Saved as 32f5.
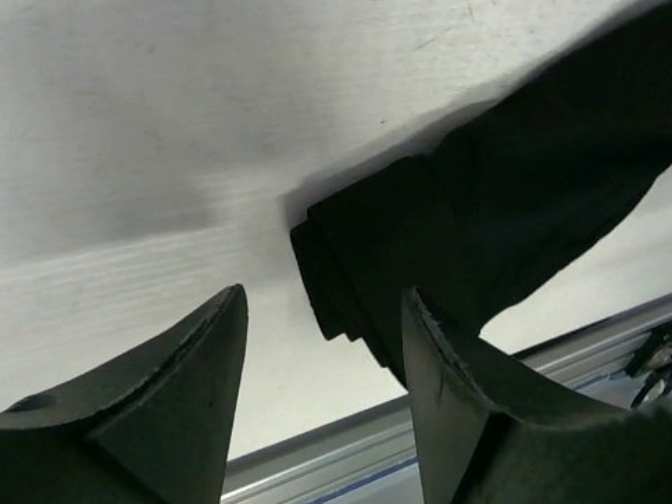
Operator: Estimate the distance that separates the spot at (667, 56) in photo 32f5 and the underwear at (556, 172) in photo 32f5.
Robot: 57 mm
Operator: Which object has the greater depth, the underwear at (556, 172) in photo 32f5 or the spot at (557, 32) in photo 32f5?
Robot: Probably the underwear at (556, 172) in photo 32f5.
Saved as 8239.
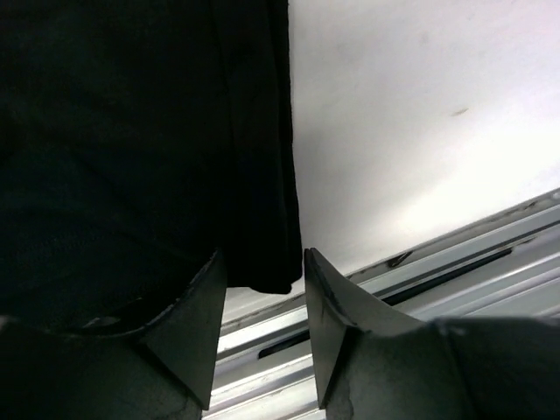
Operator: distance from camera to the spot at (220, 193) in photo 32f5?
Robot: 160 mm from the camera.
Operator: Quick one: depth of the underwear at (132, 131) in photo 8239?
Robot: Maybe 121 mm.
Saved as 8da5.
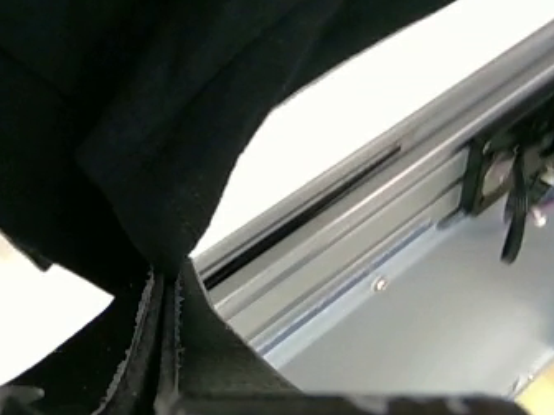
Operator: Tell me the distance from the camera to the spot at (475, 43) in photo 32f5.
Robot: That's 163 mm.
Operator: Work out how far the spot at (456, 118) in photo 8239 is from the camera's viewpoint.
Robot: I'd say 142 mm.
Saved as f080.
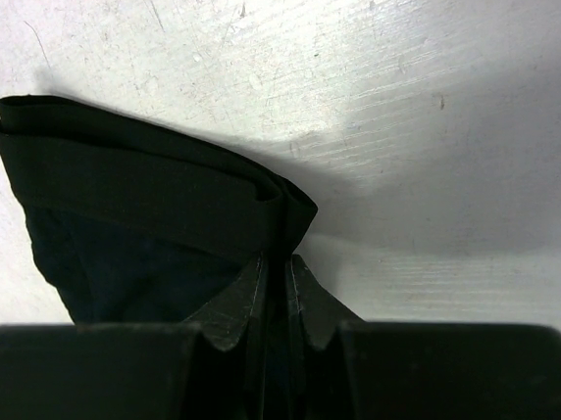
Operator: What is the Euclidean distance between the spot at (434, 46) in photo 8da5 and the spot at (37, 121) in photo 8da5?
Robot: Somewhere around 220 mm.
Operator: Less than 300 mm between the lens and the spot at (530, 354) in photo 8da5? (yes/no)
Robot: No
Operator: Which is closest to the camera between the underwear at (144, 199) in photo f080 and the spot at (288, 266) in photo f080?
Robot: Pretty sure it's the spot at (288, 266) in photo f080.
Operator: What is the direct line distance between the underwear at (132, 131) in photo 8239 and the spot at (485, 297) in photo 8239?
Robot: The distance is about 195 mm.
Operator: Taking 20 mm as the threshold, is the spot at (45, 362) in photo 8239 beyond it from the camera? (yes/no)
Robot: Yes
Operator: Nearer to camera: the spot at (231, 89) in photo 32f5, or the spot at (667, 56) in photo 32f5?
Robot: Closer: the spot at (231, 89) in photo 32f5
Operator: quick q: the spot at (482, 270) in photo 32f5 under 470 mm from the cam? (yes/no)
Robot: Yes
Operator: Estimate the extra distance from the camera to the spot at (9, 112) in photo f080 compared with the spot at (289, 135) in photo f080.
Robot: Looks like 25 mm.
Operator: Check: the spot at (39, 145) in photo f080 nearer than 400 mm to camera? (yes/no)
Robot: Yes
